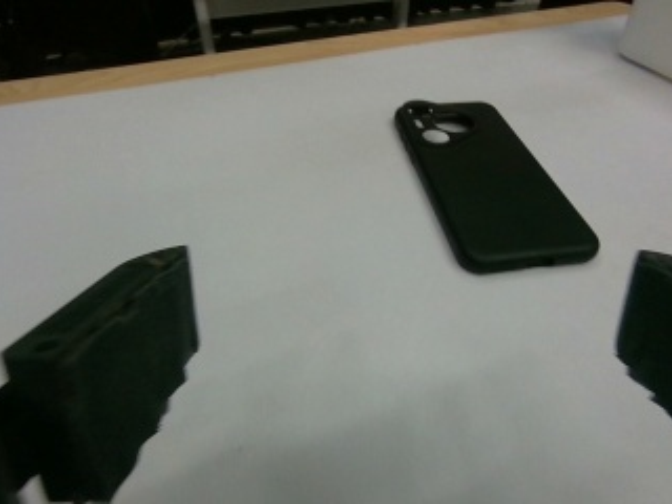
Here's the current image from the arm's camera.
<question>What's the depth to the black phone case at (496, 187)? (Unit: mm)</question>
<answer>Roughly 260 millimetres from the viewpoint.</answer>
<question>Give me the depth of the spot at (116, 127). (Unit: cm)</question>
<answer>Depth: 32.5 centimetres.</answer>
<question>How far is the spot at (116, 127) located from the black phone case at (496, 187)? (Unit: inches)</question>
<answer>Roughly 10.2 inches.</answer>
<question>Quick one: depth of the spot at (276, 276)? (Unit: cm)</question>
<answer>It's 22.5 centimetres away.</answer>
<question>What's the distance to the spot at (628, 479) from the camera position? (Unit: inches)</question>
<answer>6.1 inches.</answer>
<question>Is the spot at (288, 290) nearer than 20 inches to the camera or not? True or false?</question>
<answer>True.</answer>
